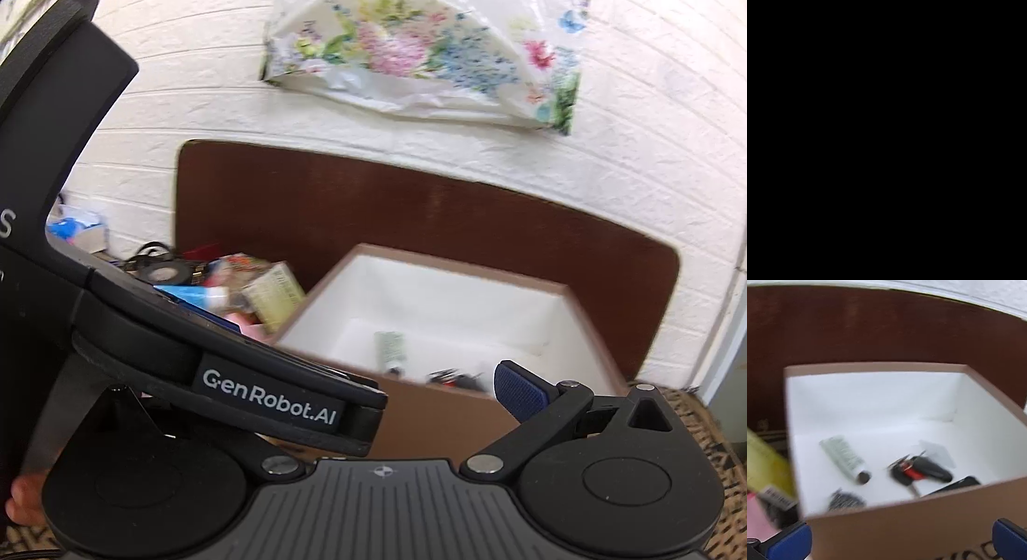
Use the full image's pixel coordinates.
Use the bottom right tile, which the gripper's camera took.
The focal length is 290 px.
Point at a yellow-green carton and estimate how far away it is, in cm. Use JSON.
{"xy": [749, 458], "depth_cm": 28.1}
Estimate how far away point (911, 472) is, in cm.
40.5
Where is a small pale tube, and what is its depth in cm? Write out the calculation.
Position in the image: (841, 457)
Endpoints: (837, 467), (855, 451)
Apparent size = √((855 - 837)² + (467 - 451)²) = 24 px
True size ≈ 3.5 cm
Depth = focal length · true size / apparent size = 290 · 3.5 / 24 = 42.3 cm
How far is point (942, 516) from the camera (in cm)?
24.7
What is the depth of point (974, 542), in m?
0.321
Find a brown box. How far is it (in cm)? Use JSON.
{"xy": [930, 523], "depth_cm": 24.8}
